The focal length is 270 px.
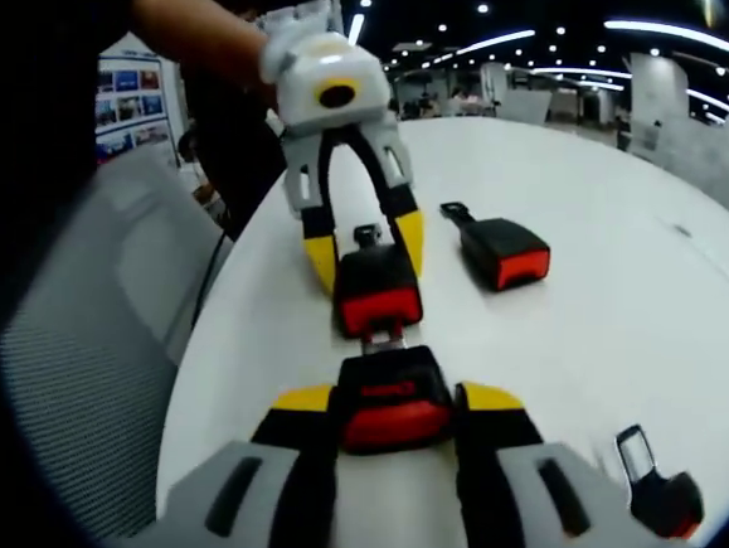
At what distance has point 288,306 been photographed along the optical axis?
0.204 metres

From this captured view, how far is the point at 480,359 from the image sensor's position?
0.437 feet

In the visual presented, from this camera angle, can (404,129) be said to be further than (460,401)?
Yes

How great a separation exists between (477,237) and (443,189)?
19.1cm

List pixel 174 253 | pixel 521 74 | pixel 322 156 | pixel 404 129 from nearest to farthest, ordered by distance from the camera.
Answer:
pixel 322 156 → pixel 174 253 → pixel 404 129 → pixel 521 74

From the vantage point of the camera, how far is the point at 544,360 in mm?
119

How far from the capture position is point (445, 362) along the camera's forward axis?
0.138 m

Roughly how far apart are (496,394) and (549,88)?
6.817 m

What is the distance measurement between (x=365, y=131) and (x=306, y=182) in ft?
0.188

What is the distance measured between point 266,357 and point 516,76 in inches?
269.95

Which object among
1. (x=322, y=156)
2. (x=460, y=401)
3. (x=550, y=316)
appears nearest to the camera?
(x=460, y=401)

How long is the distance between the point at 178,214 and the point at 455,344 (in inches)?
12.89

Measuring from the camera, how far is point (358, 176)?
1.563 ft

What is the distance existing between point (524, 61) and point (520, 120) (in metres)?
5.361

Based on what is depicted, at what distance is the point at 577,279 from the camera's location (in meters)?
0.161

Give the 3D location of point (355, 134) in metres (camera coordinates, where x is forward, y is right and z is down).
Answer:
(0.180, -0.008, -0.105)

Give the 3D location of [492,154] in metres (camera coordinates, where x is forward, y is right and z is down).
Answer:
(0.500, 0.282, -0.269)

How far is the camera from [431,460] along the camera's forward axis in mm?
96

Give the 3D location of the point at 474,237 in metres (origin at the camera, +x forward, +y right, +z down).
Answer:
(0.189, 0.083, -0.028)

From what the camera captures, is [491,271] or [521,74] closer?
[491,271]

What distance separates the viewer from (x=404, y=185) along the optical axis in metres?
0.187

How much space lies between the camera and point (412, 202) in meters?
0.189
